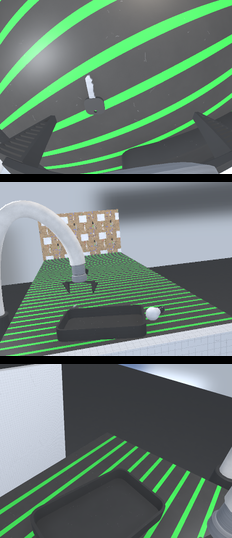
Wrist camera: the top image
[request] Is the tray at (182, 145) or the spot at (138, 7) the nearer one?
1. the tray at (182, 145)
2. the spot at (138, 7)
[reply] 2.
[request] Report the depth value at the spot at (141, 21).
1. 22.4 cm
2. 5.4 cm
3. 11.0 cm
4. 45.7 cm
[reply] 3.
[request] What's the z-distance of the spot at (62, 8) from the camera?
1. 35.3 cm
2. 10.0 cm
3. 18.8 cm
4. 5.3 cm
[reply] 2.
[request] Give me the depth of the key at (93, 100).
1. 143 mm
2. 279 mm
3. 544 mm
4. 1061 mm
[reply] 1.
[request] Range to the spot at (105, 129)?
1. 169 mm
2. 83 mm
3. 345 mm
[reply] 1.
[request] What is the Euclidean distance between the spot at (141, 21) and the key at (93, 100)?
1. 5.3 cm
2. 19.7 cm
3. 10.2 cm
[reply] 3.
